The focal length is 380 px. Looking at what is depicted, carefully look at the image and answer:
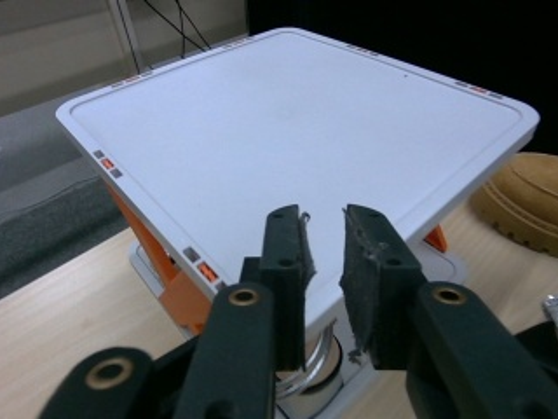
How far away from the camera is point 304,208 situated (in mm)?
197

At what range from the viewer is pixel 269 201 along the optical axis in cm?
20.3

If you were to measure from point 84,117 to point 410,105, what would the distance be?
0.23 metres

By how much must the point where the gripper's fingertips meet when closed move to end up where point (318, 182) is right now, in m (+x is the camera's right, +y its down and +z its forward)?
(0.008, -0.023, 0.098)

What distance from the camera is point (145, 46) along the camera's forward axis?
1.47 m

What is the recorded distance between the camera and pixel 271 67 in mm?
320

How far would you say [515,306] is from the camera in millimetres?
333

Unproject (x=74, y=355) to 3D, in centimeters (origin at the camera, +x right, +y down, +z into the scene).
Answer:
(-17.4, 12.4, 32.6)

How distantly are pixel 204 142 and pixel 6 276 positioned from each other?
1274 mm

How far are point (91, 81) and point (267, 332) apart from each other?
1.60 m

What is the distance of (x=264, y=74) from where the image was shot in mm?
312

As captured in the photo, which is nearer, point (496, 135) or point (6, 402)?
point (496, 135)

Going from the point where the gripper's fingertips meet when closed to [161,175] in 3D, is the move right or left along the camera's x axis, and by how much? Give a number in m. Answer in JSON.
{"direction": "left", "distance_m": 0.082}

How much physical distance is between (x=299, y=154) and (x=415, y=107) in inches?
3.81

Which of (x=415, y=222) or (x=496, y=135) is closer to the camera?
(x=415, y=222)

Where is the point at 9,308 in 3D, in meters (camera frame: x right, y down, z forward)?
(-0.254, 0.093, 0.364)

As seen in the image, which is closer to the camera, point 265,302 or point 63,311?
point 265,302

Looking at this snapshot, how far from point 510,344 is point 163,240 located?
0.16m

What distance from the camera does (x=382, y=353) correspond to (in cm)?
8.0

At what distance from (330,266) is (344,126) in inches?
4.62

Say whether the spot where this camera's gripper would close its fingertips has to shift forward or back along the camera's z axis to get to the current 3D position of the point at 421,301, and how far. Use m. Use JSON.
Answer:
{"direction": "back", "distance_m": 0.045}

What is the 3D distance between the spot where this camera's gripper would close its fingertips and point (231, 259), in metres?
0.07

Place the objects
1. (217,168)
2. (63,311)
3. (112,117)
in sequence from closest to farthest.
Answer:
(217,168) → (112,117) → (63,311)

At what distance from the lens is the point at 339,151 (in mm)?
231

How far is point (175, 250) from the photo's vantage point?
7.06 inches

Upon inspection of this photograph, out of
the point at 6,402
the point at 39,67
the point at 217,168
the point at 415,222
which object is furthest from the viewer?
the point at 39,67

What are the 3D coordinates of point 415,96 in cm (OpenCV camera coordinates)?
(10.0, -8.2, 27.2)
